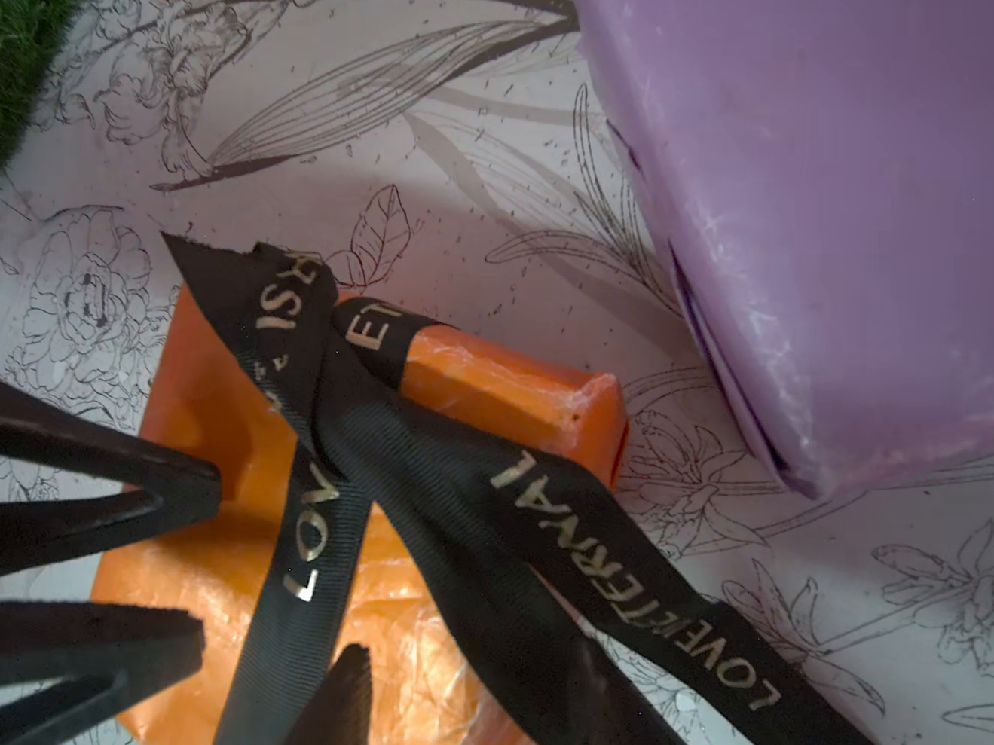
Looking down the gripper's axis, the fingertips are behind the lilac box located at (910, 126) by 3.9 cm.
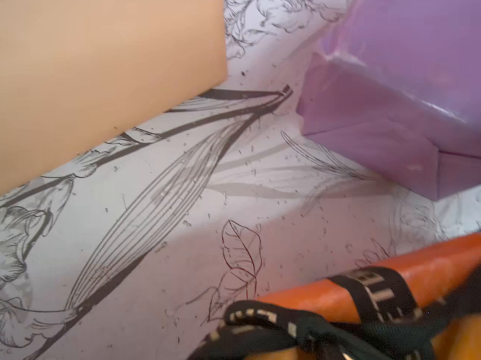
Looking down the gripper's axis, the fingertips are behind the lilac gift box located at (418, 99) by 9.1 cm.
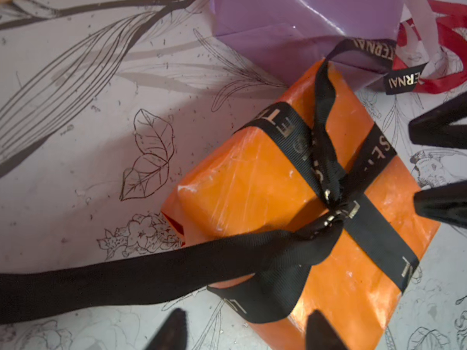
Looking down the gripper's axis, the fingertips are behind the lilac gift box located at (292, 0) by 14.6 cm.
